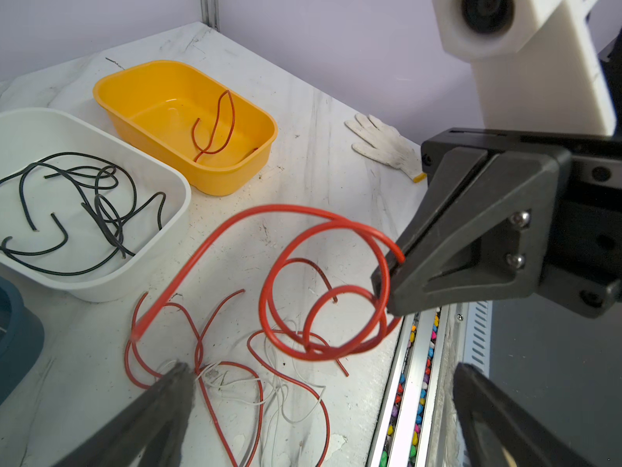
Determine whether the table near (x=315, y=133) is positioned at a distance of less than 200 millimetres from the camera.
No
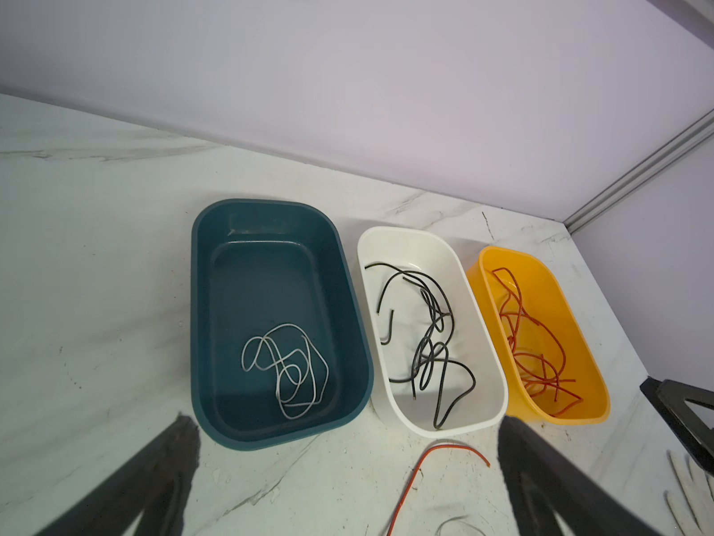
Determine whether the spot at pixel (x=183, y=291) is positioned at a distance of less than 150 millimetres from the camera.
No
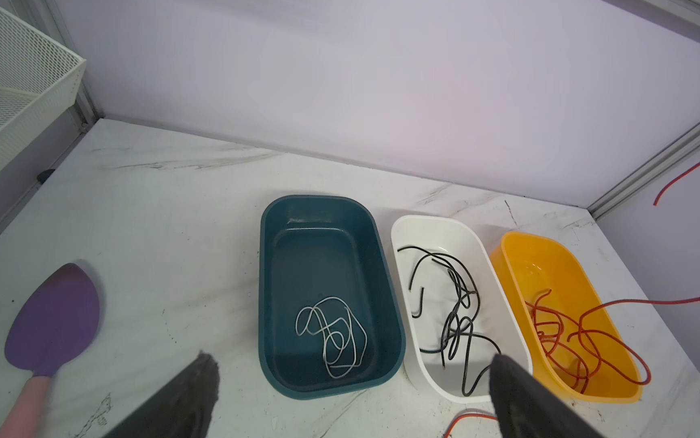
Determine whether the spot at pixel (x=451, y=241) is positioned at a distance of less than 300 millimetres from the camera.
No
